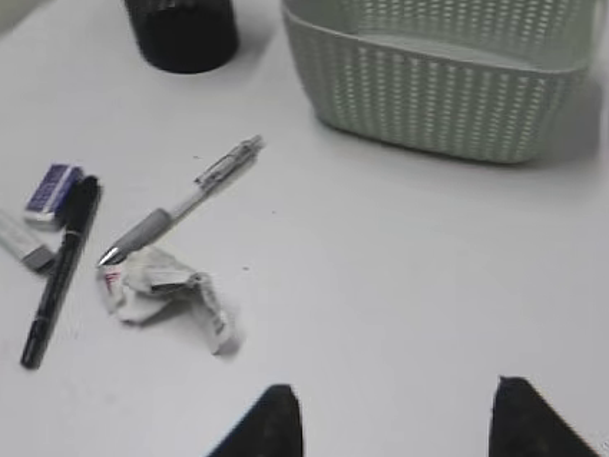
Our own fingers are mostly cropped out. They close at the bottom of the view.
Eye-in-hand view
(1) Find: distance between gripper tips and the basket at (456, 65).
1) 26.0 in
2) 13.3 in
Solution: 2
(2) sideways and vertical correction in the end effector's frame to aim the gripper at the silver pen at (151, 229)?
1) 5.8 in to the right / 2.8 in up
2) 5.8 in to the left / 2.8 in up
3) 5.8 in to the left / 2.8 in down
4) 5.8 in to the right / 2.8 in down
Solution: 3
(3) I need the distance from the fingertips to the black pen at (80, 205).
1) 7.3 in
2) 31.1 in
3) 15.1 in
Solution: 3
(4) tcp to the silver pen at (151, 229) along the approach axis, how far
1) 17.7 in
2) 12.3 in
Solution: 2
